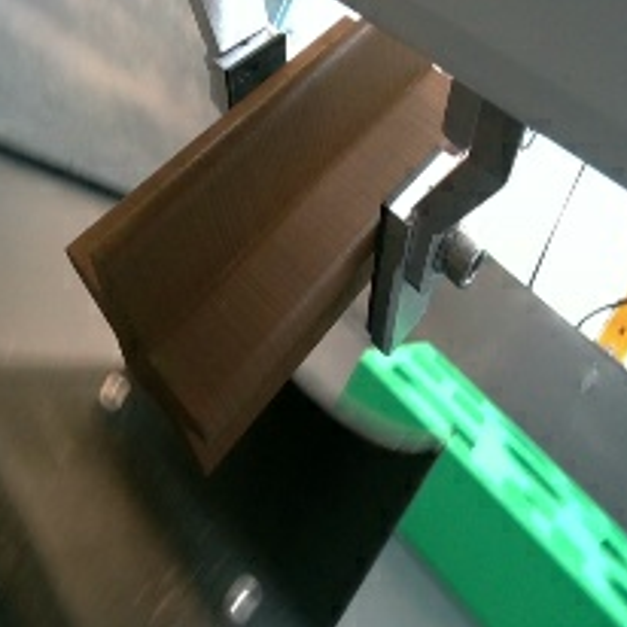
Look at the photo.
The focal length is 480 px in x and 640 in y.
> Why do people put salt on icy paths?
Salt lowers the freezing point of water, which helps the ice melt.
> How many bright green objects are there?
There is one bright green object.
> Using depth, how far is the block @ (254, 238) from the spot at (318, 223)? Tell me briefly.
About 1.6 centimetres.
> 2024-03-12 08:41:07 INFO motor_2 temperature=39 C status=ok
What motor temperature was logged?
The logged motor temperature was 39 C.
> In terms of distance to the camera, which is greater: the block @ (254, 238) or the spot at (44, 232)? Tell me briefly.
The spot at (44, 232), I'd say.
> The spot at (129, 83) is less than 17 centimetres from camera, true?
nope
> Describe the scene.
A metal gripper is around a brown, ridged piece with angled edges. Below it are a dark surface with shiny metal fittings and a bright green object with slots along its top. Part of the view is blurred, and a bit of something orange shows at the right edge.
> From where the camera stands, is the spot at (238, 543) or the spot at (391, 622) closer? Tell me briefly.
Closer: the spot at (238, 543)
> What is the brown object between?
The brown object is between two metal gripper fingers.
